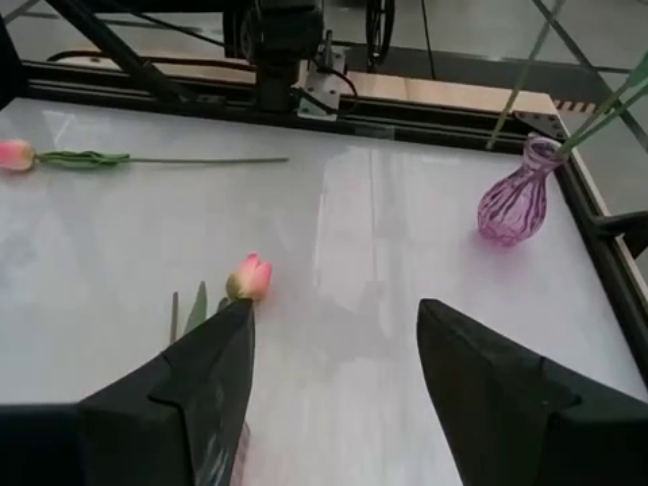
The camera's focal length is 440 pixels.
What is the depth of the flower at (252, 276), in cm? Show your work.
Physical span ≈ 3.6 cm
Endpoints: (230, 275), (271, 278)
Span in the image = √((271 − 230)² + (278 − 275)²) = 41 px
Depth = focal length × physical span ÷ span in the image = 440 × 3.6 ÷ 41 = 38.6 cm
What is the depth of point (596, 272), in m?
0.442
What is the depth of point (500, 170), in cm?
54.9
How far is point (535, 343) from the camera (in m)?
0.382
